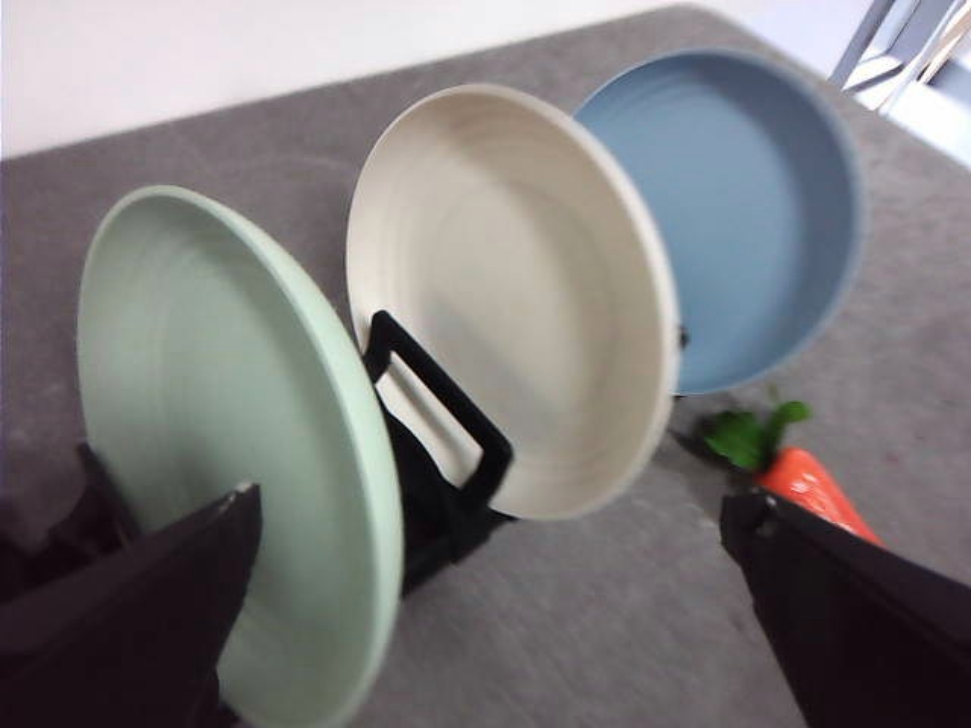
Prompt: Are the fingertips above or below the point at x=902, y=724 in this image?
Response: In the image, the fingertips are above the point at x=902, y=724.

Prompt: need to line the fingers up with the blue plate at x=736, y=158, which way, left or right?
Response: It's right for the blue plate at x=736, y=158.

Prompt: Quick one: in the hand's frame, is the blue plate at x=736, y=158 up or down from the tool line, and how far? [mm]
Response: The gripper's vertical error to the blue plate at x=736, y=158, expressed in its own frame, is 43 millimeters up.

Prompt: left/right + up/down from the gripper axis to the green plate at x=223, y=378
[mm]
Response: Go 109 millimeters to the left and 30 millimeters down.

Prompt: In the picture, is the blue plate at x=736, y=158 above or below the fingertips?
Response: The blue plate at x=736, y=158 appears above the fingertips in the picture.

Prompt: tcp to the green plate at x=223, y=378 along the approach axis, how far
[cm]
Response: I'd say 14.2 centimeters.

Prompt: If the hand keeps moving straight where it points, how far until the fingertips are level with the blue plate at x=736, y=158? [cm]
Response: Roughly 31.1 centimeters.

